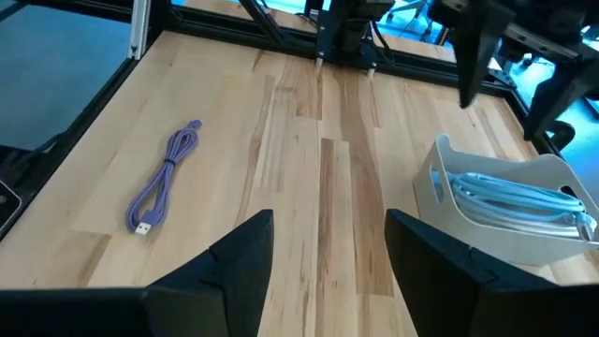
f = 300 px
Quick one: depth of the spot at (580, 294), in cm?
3.9 centimeters or so.
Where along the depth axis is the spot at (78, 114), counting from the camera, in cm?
I'd say 40.6 centimeters.
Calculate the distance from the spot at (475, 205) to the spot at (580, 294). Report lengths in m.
0.349 meters
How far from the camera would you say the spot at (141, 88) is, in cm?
I'd say 46.5 centimeters.
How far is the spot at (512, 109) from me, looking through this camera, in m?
The camera is 0.631 meters from the spot at (512, 109).
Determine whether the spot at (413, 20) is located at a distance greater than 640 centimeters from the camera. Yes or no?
no
